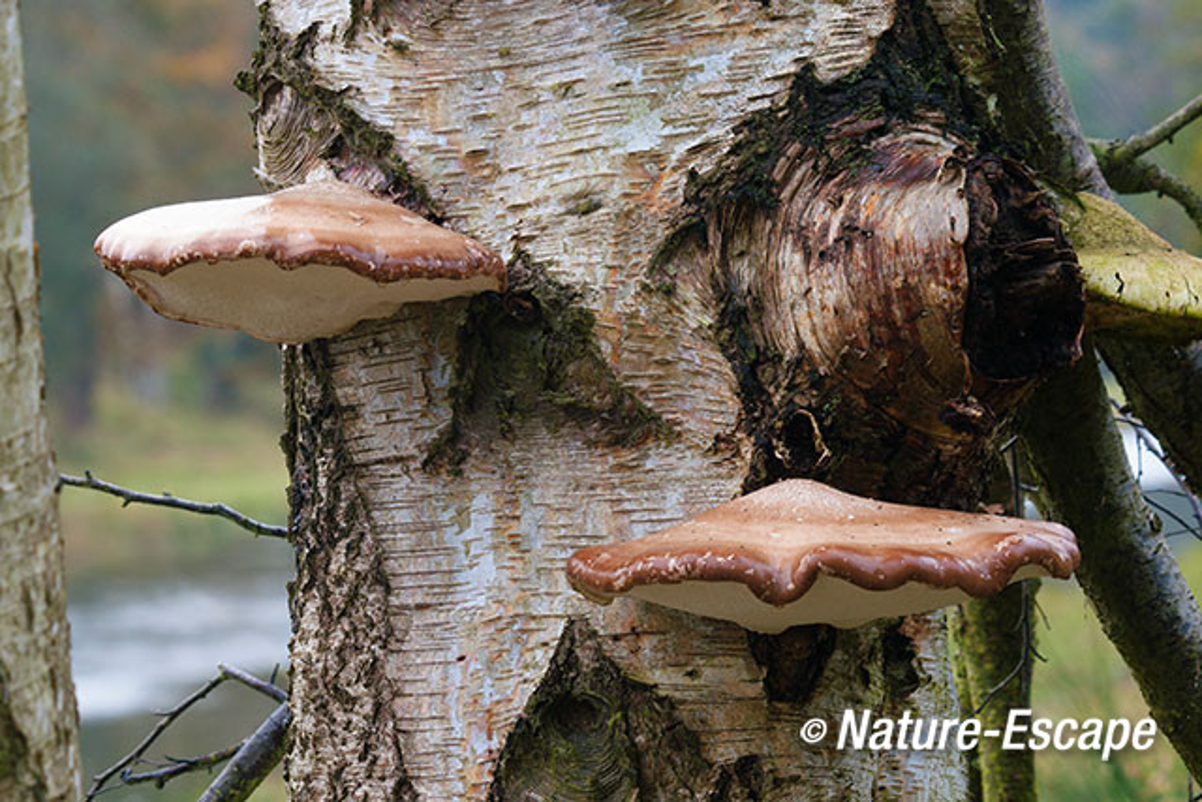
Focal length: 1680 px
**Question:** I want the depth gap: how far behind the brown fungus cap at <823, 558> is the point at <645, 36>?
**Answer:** 11.9 cm

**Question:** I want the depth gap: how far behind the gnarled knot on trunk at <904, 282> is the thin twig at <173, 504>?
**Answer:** 24.5 cm

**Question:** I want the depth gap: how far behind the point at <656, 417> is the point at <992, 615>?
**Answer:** 37.0 cm

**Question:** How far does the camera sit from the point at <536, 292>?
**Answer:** 60.6 cm

